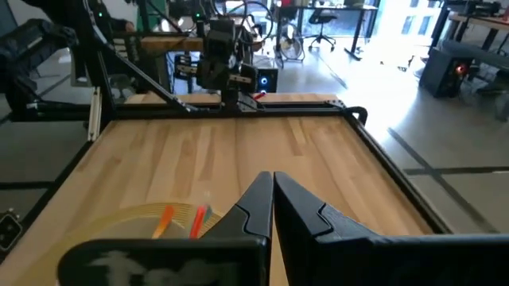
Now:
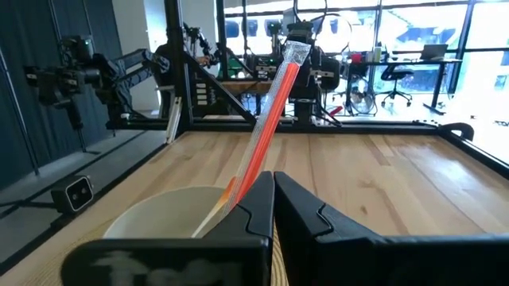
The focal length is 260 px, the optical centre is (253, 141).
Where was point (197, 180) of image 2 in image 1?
[131, 189]
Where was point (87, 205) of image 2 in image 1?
[17, 239]
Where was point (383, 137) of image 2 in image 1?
[299, 120]
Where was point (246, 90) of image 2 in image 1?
[172, 49]
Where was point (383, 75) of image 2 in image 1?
[311, 18]
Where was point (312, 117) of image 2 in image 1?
[238, 103]
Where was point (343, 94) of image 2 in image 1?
[274, 37]
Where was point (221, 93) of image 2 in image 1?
[144, 82]
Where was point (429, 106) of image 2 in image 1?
[349, 51]
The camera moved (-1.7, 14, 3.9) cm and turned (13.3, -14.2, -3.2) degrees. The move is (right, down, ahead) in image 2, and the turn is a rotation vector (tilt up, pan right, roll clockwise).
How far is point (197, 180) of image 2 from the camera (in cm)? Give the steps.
Same point in image 1: (131, 189)
Lens distortion: small
With the camera's turn undone = (131, 189) rotated by (-13.3, 14.2, 3.2) degrees = (194, 243)
Shift in y = 243 - 180 = 63 px
Pixels from centre = 243 - 141 = 102 px
Depth = (focal length * move down - pixels from centre * move ahead) / shift = (260 * 14 - 102 * 3.9) / 63 = (3640 - 397.8) / 63 = 3242.2 / 63 = 51.5 cm
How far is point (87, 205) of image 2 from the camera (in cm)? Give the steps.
Same point in image 1: (17, 239)
Lens distortion: small
With the camera's turn undone = (17, 239) rotated by (-13.3, 14.2, 3.2) degrees = (92, 279)
Shift in y = 279 - 205 = 74 px
Pixels from centre = 279 - 141 = 138 px
Depth = (focal length * move down - pixels from centre * move ahead) / shift = (260 * 14 - 138 * 3.9) / 74 = (3640 - 538.2) / 74 = 3101.8 / 74 = 41.9 cm
